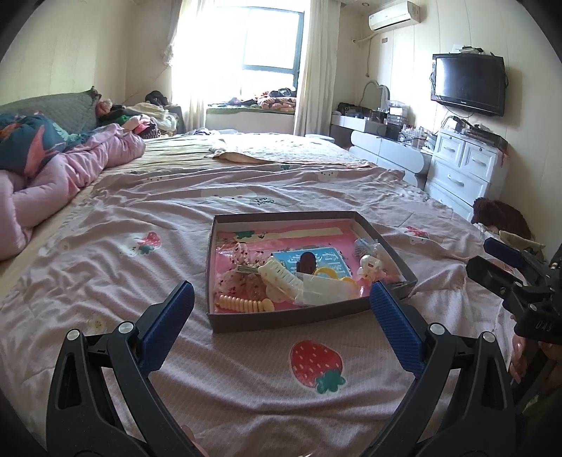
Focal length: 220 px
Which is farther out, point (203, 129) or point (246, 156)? point (203, 129)
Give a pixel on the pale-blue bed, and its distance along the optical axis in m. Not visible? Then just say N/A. N/A
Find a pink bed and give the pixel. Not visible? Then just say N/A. (105, 253)
